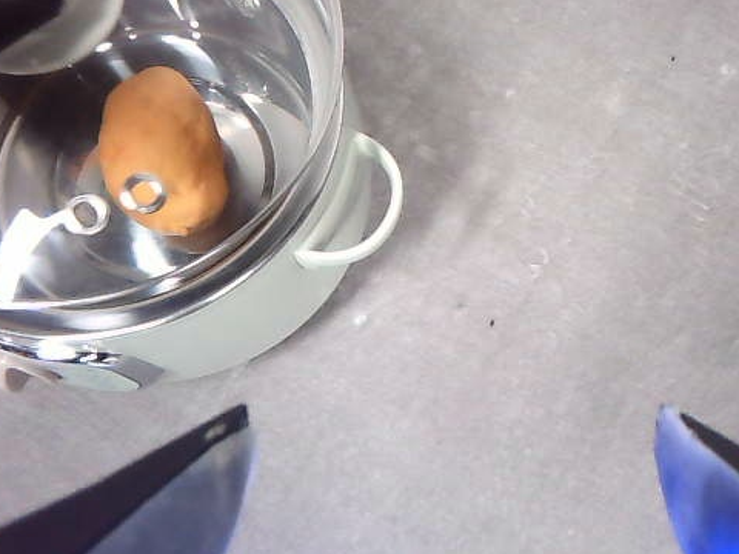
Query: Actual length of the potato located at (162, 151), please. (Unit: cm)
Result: 8.9
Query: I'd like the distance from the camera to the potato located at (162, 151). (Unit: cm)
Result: 36.0
